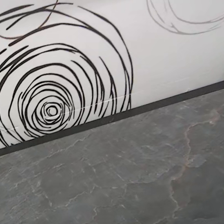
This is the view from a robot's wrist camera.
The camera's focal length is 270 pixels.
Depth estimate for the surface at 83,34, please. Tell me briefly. Maybe 43.9 centimetres.
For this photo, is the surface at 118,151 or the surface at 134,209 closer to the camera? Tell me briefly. The surface at 134,209 sits closer.
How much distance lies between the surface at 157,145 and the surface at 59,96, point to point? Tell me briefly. About 16.7 centimetres.
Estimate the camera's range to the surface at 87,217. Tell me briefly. Somewhere near 33.3 centimetres.
